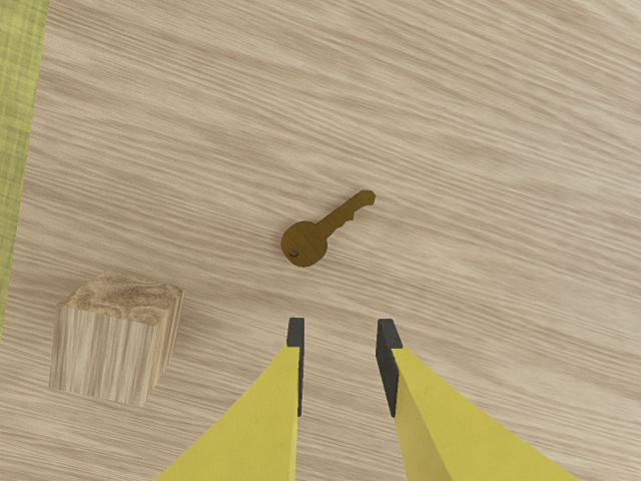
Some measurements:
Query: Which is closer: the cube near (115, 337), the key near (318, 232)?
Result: The cube
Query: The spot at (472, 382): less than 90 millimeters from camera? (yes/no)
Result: No
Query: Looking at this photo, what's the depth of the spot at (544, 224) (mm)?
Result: About 167 millimeters
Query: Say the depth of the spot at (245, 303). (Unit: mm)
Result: About 175 millimeters
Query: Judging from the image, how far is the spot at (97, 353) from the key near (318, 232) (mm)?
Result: About 93 millimeters
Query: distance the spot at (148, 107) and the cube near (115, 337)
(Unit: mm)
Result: About 86 millimeters
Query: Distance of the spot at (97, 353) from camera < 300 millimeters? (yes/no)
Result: Yes
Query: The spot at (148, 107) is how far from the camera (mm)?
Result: About 152 millimeters
